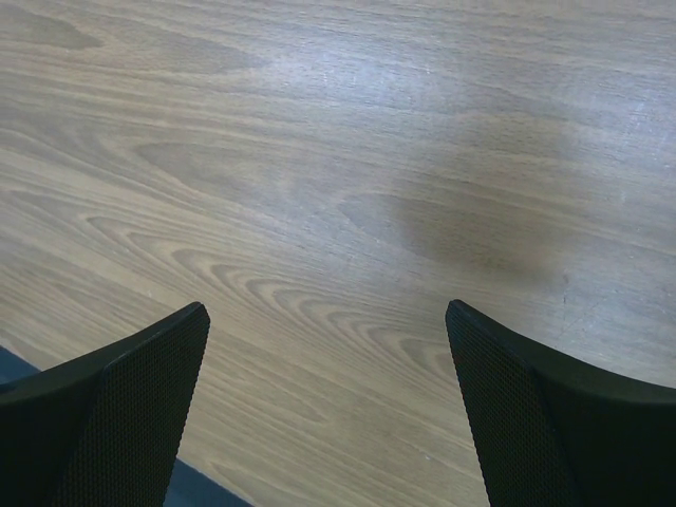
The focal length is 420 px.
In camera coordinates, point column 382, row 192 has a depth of 0.221 m.
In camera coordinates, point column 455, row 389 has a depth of 0.232 m.
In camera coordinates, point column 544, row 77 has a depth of 0.178 m.
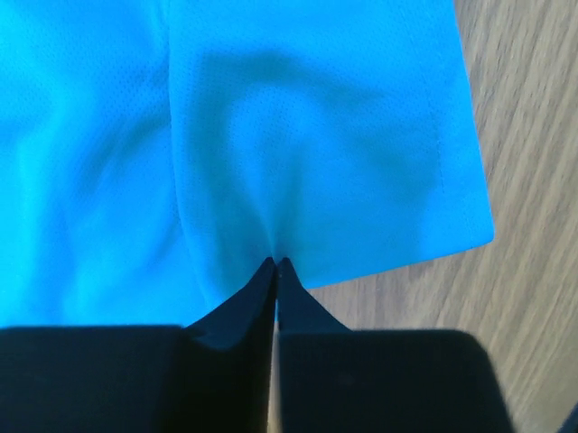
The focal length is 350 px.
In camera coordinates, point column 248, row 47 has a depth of 0.109 m.
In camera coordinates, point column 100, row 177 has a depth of 0.130 m.
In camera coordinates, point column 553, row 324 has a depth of 0.168 m.
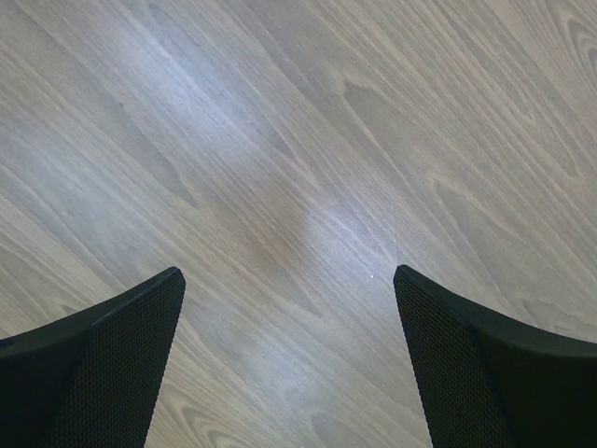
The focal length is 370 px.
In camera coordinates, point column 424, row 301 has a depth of 0.115 m.
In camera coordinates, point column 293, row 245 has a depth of 0.298 m.
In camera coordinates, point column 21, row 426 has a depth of 0.066 m.
